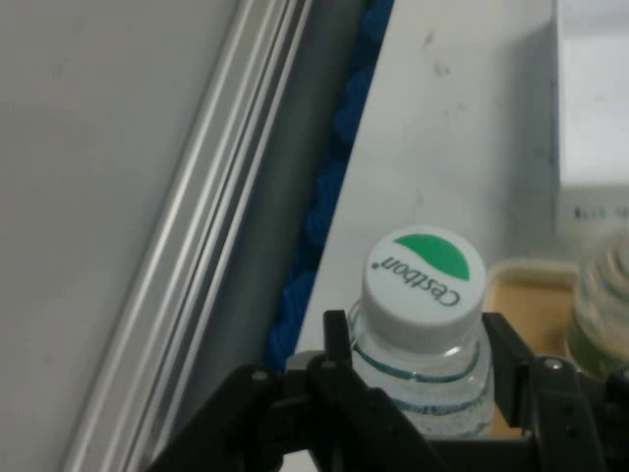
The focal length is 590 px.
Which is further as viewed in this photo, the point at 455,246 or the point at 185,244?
the point at 185,244

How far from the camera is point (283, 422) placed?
0.422 feet

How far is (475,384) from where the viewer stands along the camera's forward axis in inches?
6.20

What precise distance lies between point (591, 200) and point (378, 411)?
1.028ft

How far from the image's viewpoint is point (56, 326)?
486 mm

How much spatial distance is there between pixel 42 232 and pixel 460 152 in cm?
33.3

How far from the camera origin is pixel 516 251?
42.6cm

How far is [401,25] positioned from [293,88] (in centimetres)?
17.9

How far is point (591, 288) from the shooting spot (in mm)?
271

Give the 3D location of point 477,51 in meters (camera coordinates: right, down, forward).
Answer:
(0.137, -0.156, 0.508)

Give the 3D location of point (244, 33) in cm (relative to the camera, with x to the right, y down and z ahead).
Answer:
(-7.5, -21.2, 62.9)

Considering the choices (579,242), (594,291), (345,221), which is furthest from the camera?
(345,221)

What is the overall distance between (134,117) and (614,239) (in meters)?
0.423

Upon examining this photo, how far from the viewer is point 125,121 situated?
530mm

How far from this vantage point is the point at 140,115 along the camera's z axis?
54.6 cm

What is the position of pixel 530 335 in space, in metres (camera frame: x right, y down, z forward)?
(0.143, 0.067, 0.397)

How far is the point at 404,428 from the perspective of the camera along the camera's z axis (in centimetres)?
10.3

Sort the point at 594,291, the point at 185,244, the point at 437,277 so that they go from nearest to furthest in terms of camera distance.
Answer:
the point at 437,277, the point at 594,291, the point at 185,244

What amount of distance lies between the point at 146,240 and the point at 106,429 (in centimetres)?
17.0

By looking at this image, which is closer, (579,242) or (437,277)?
(437,277)

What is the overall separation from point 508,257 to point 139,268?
32.6 cm

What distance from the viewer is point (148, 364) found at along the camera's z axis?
0.512 m
